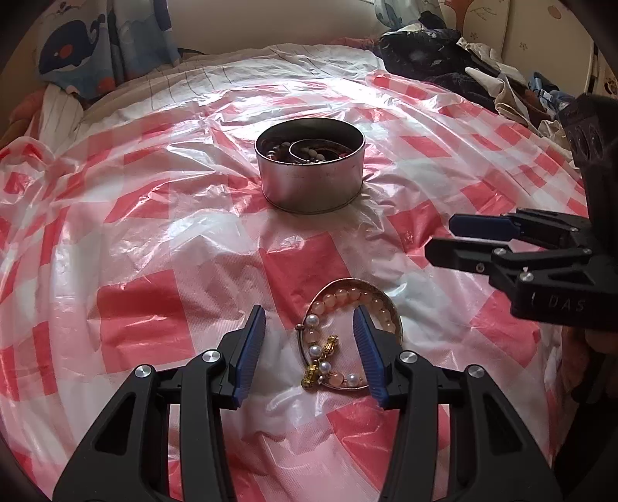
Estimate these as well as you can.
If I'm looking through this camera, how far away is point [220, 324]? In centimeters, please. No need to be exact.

12 cm.

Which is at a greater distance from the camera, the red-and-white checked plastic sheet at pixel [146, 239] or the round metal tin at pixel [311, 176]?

The round metal tin.

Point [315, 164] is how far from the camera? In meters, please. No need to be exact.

0.16 m.

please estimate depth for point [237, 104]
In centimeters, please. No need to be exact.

34 cm.

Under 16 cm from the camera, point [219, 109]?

No.

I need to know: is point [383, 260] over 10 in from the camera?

No.

